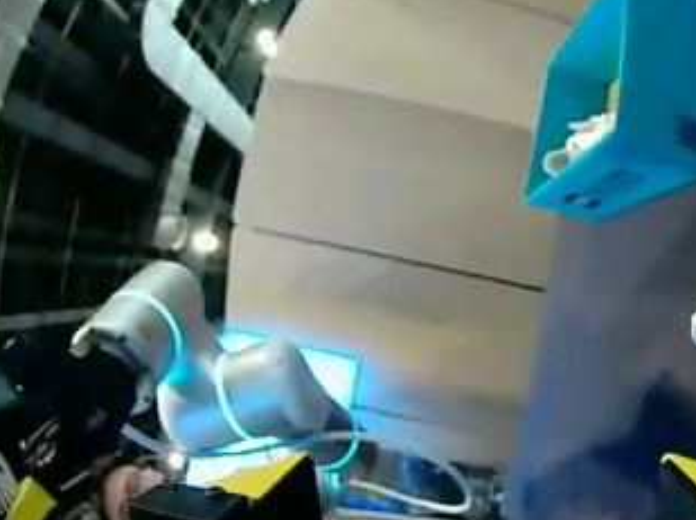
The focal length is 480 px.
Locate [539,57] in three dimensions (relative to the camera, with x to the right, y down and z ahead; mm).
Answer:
(832, -969, 1944)

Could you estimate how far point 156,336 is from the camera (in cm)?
45.2

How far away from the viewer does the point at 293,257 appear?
7.036 feet

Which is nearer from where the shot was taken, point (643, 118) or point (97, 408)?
point (97, 408)

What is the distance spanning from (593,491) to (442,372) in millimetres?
1569

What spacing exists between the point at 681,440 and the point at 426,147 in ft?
5.563

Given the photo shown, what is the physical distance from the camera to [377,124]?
6.436 feet

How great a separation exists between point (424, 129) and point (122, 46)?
5558 millimetres

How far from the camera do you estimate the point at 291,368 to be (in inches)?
19.31

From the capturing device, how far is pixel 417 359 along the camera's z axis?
2.113 m

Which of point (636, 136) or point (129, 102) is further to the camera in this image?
point (129, 102)

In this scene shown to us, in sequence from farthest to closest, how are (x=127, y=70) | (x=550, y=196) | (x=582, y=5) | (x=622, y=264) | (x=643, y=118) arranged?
1. (x=127, y=70)
2. (x=582, y=5)
3. (x=550, y=196)
4. (x=622, y=264)
5. (x=643, y=118)

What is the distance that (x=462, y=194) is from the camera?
1.950 meters

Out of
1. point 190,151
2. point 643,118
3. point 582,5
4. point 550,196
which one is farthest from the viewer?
point 190,151

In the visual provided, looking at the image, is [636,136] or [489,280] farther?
[489,280]

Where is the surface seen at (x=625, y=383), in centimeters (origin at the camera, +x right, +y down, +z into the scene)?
(36.4, 16.8, 54.0)

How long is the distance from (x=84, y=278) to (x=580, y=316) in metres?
7.093

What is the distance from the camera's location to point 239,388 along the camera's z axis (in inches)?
18.79

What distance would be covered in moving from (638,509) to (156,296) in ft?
1.969

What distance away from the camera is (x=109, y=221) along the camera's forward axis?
648.9 cm

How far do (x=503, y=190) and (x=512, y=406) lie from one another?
1028 mm

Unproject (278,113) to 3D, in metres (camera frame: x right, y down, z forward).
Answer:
(-0.334, -0.637, 2.029)

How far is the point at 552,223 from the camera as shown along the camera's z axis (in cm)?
191.4
